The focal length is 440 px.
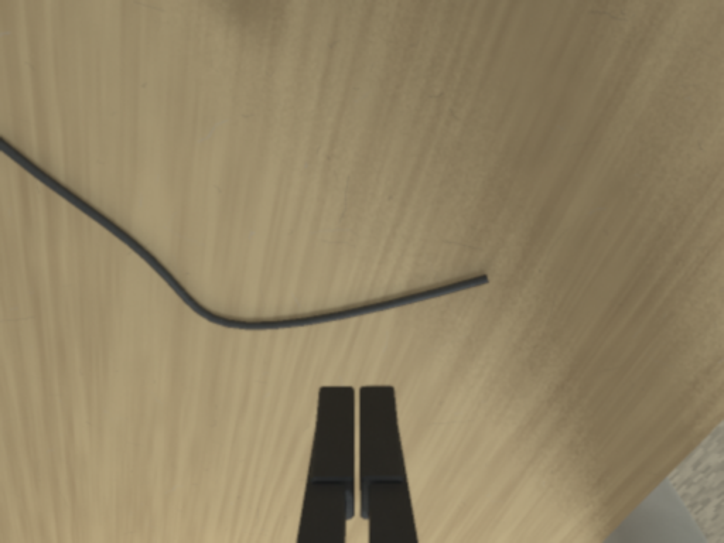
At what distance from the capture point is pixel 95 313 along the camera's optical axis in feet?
0.778

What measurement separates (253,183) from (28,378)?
194mm

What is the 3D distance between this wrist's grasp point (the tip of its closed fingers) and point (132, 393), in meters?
0.219

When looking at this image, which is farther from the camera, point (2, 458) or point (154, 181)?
point (2, 458)

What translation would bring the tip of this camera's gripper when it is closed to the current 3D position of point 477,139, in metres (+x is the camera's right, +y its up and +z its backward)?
(0.049, 0.086, -0.083)

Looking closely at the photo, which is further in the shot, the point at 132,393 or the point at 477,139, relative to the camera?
the point at 132,393

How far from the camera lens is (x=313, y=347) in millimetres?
242

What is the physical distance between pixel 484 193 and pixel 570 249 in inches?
2.03

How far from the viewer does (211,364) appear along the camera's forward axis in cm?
25.2

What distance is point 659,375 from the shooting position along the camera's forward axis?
0.242m

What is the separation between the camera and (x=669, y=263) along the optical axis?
20.9 centimetres

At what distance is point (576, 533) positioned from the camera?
0.317 meters

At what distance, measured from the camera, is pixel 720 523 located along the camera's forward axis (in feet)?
4.257

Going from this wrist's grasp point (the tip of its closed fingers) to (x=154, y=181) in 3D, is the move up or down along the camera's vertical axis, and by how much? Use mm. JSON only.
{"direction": "up", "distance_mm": 71}

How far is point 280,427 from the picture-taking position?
275mm

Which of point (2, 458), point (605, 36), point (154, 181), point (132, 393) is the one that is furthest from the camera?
point (2, 458)

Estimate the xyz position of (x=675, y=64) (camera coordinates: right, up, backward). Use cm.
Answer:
(11.9, 7.9, -16.8)

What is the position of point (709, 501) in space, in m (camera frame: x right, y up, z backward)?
(0.983, -0.651, -1.249)

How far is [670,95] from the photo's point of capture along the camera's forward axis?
173 mm

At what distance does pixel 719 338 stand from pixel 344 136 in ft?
0.714

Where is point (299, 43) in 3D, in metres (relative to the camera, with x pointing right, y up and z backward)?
(-0.024, 0.088, -0.169)

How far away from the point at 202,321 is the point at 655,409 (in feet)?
0.856

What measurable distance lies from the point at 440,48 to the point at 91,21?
134 millimetres

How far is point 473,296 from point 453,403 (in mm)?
75

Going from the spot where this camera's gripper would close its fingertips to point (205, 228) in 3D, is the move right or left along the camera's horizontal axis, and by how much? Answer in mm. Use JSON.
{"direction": "left", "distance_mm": 73}

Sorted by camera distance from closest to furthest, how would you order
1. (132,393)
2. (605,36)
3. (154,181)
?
(605,36)
(154,181)
(132,393)
